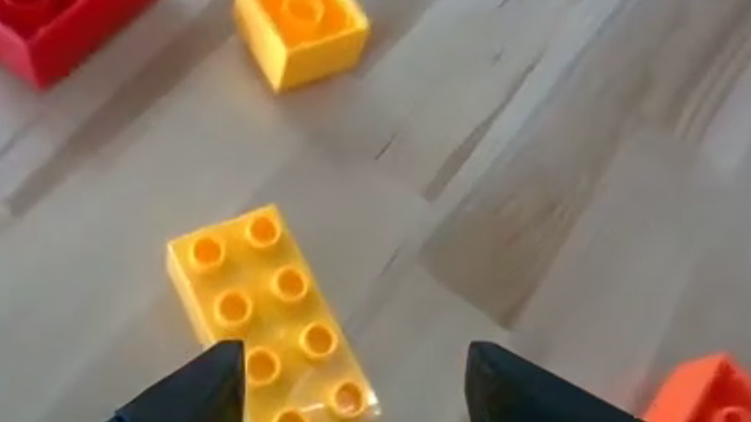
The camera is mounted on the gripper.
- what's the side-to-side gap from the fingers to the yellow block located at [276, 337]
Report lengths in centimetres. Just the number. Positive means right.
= -1.9
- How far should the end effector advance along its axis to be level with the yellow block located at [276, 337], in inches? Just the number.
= 1.6
